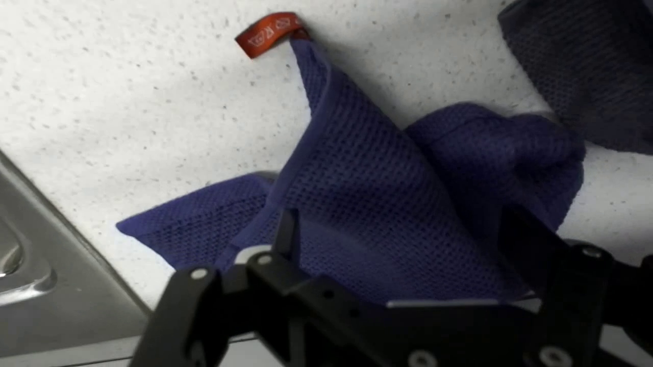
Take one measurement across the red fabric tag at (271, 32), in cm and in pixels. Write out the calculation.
Real size: about 3.3 cm
Edge pixels: (238, 44), (302, 22)
Apparent size = sqrt((302 - 238)^2 + (44 - 22)^2) = 68 px
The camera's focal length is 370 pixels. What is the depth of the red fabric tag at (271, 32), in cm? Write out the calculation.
Distance = focal length * real size / apparent size = 370 * 3.3 / 68 = 18.0 cm
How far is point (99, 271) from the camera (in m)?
0.284
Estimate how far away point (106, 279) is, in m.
0.290
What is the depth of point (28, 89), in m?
0.196
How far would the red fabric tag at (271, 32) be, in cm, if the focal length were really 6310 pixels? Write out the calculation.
Distance = focal length * real size / apparent size = 6310 * 3.3 / 68 = 306.2 cm
